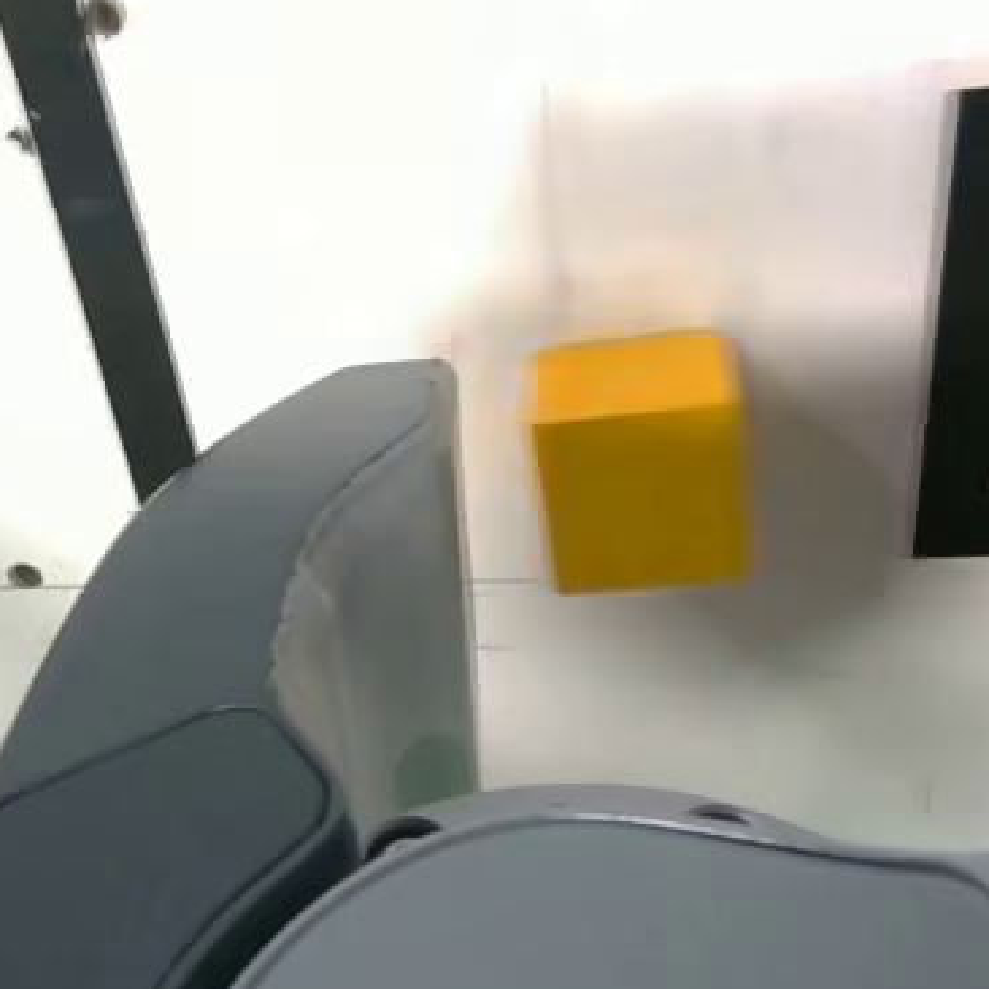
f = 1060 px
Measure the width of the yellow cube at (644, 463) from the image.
4.1 cm
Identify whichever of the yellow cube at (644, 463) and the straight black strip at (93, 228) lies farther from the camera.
the straight black strip
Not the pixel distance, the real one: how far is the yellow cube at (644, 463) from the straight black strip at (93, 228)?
13.5 cm
